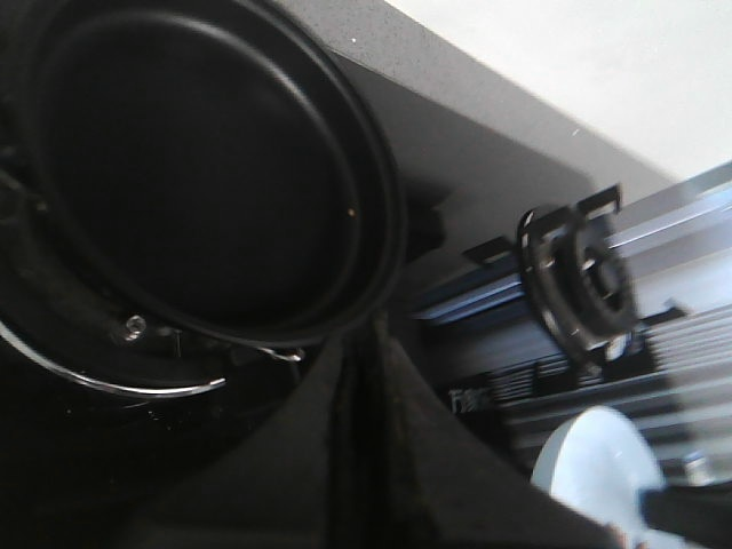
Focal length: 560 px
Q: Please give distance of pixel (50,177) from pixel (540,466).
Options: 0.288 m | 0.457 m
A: 0.288 m
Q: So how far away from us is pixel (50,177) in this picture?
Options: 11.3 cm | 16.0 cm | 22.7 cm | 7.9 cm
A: 16.0 cm
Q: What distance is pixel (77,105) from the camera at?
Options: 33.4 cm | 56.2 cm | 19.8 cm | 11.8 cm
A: 19.8 cm
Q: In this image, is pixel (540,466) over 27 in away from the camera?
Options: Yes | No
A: No
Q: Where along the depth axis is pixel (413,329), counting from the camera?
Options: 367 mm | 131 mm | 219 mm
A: 367 mm
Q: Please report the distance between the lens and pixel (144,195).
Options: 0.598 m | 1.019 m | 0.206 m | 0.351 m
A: 0.206 m
